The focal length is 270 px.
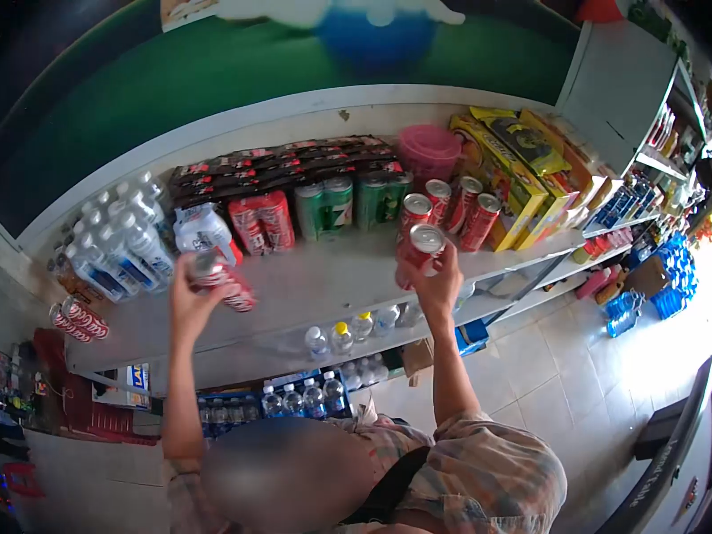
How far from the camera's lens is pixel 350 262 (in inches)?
22.21

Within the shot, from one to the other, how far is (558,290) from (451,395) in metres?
1.731

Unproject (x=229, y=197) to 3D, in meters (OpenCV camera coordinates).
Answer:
(-0.241, -0.137, 0.473)

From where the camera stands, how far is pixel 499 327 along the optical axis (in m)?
1.537

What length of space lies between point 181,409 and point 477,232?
0.629 m

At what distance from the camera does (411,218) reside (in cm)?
49.3

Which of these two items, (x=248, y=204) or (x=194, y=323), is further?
(x=248, y=204)

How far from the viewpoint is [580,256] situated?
127.8 cm

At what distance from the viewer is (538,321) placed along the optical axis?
5.019 ft

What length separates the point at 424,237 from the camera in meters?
0.393

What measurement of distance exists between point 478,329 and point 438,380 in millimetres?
1042

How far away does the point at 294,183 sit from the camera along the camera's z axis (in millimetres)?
494

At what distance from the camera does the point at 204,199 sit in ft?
1.490

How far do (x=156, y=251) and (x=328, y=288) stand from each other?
359mm

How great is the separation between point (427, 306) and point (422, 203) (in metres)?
0.198

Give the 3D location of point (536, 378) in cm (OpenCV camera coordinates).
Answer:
(115.2, 68.3, 135.3)

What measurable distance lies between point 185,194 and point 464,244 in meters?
0.606

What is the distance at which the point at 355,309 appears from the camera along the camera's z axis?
540 mm

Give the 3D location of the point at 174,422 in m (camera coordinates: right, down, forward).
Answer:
(-0.252, 0.210, 0.270)
